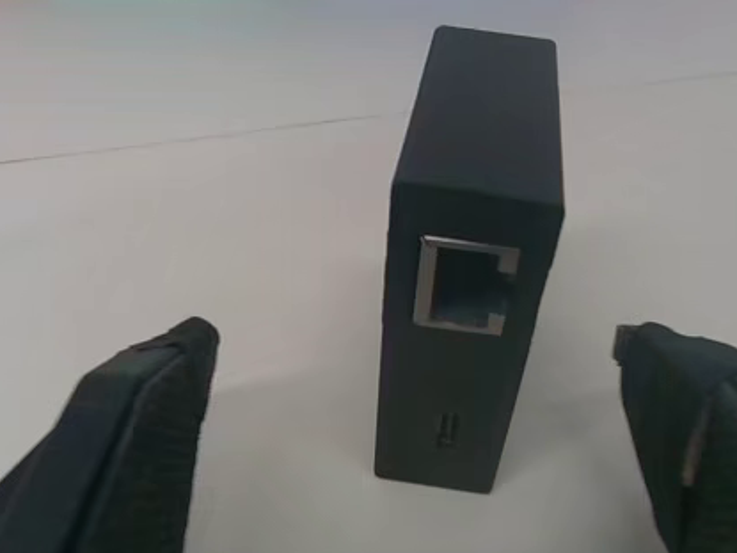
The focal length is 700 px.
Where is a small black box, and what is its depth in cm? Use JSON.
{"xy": [476, 212], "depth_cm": 8.4}
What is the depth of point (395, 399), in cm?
10.1
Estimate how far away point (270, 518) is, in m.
0.109
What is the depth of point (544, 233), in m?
0.084
